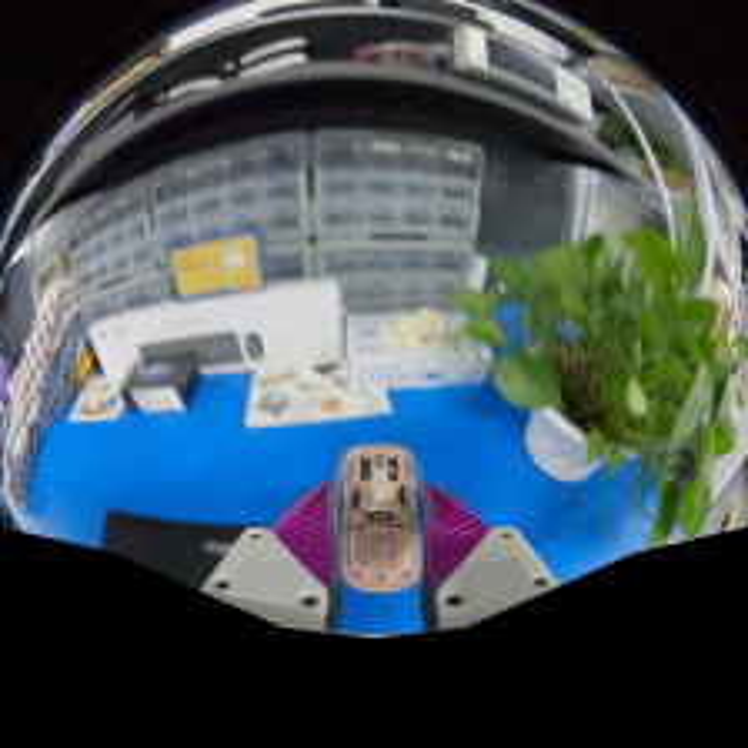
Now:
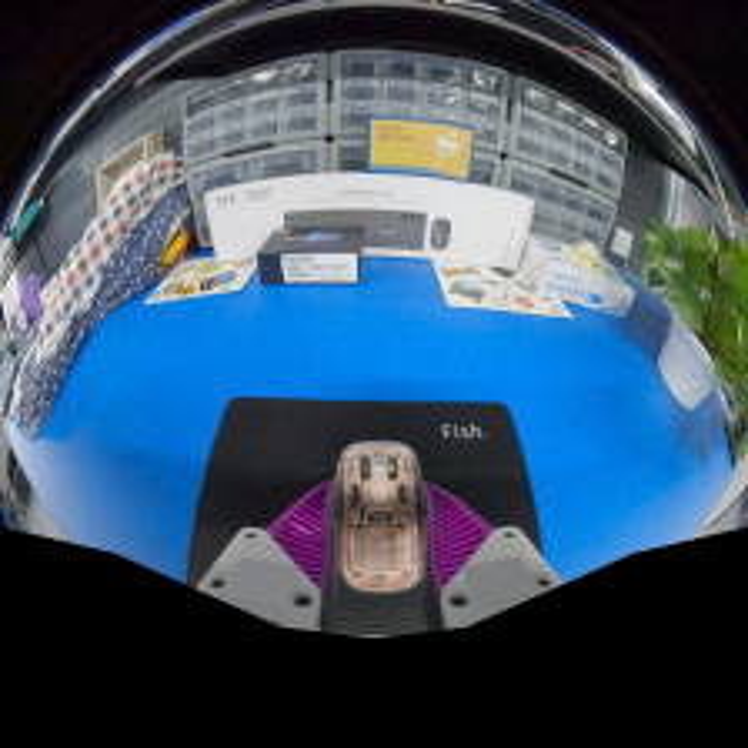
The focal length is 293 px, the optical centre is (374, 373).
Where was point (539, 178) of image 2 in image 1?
[359, 251]
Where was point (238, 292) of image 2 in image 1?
[117, 417]
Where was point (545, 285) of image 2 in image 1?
[358, 380]
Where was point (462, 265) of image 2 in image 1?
[282, 369]
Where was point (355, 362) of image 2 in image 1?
[167, 487]
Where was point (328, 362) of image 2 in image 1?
[153, 486]
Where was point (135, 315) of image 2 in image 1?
[64, 430]
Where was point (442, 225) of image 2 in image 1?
[252, 338]
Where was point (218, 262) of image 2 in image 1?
[110, 382]
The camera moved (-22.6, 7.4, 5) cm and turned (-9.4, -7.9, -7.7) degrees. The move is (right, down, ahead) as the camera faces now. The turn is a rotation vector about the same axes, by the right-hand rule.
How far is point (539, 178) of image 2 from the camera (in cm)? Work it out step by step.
In image 1: (359, 251)
Lens distortion: too large to triangulate
Depth by eye ~ 36.9 cm
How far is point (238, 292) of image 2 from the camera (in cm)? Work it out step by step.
In image 1: (117, 417)
Lens distortion: too large to triangulate
Depth by eye ~ 38.8 cm
